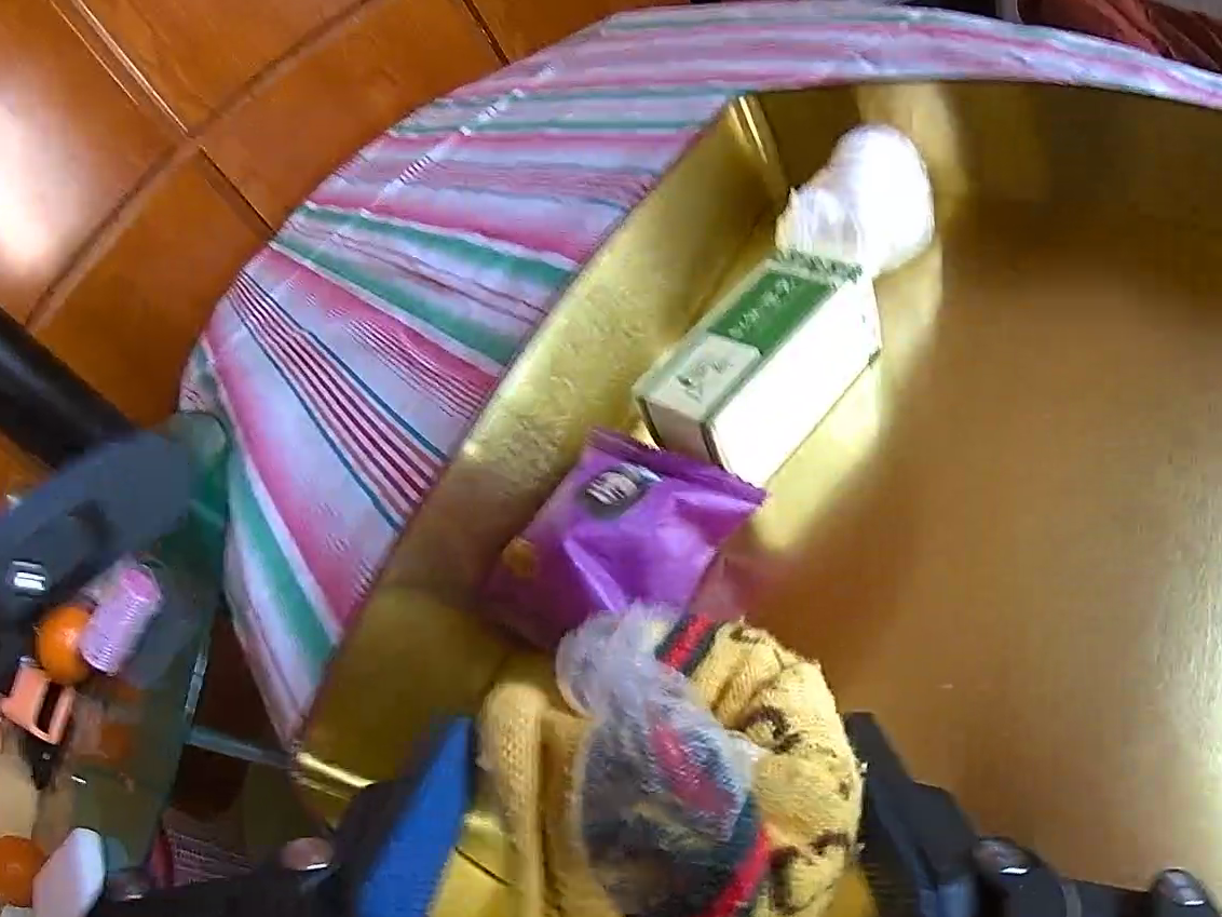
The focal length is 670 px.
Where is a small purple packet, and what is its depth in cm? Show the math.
Pixel: (639, 518)
Opposite edges: (543, 646), (684, 456)
Apparent span = √((684 − 543)² + (646 − 456)²) = 237 px
Actual span ≈ 5.6 cm
Depth = focal length × actual span / apparent span = 670 × 5.6 / 237 = 15.8 cm
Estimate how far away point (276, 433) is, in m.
0.32
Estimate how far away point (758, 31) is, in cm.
37.5
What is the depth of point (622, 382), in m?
0.20
